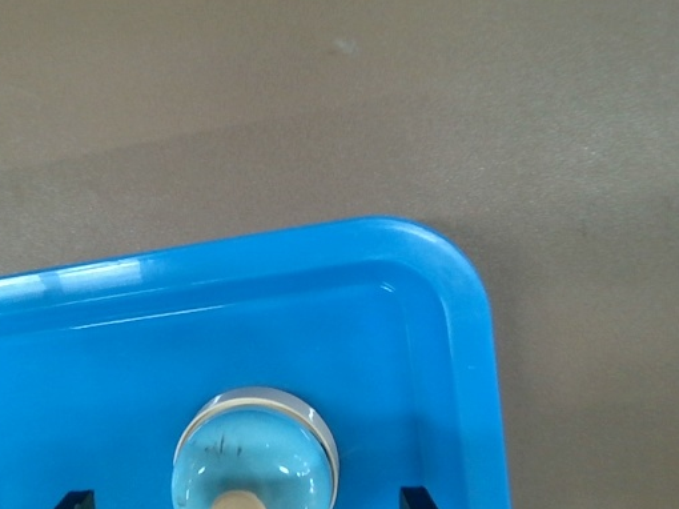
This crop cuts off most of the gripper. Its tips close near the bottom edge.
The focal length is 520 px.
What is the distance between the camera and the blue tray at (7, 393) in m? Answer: 0.219 meters
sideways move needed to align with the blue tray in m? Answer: Left 0.106 meters
